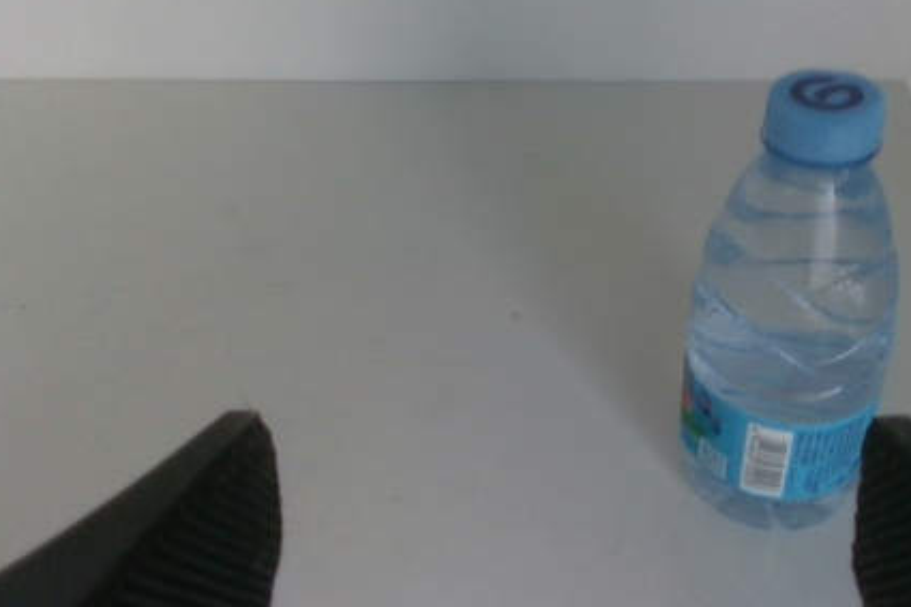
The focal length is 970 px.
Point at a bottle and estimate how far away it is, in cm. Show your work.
Position in the image: (796, 284)
Endpoints: (693, 290), (894, 307)
Span in pixels = √((894 - 693)² + (307 - 290)²) = 202 px
True span ≈ 6.0 cm
Distance from the camera = focal length · true span / span in pixels = 970 · 6.0 / 202 = 28.8 cm
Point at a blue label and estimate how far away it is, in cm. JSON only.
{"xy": [792, 464], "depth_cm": 31.2}
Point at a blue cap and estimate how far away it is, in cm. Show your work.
Position in the image: (826, 106)
Endpoints: (766, 112), (883, 125)
Span in pixels = √((883 - 766)² + (125 - 112)²) = 118 px
True span ≈ 3.0 cm
Distance from the camera = focal length · true span / span in pixels = 970 · 3.0 / 118 = 24.7 cm
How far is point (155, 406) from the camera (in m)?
0.40
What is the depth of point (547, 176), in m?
0.52
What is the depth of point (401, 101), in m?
0.58
